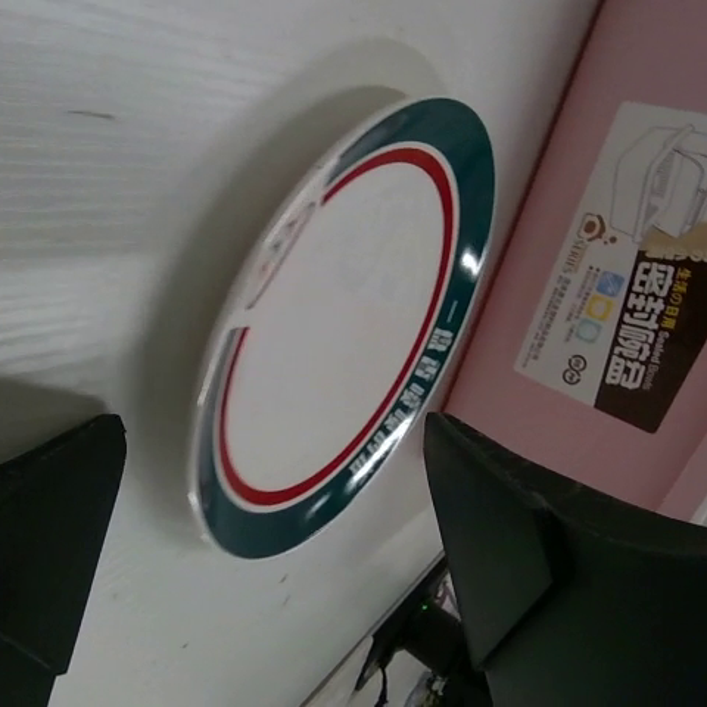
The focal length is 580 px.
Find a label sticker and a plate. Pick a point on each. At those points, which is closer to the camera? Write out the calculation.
Label sticker: pixel (660, 243), depth ≈ 27.9 cm
Plate: pixel (339, 324), depth ≈ 21.2 cm
Compare the depths: 21.2 < 27.9
Closer: plate
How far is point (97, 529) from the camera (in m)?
0.13
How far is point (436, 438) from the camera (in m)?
0.13
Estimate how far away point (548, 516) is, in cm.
7.9
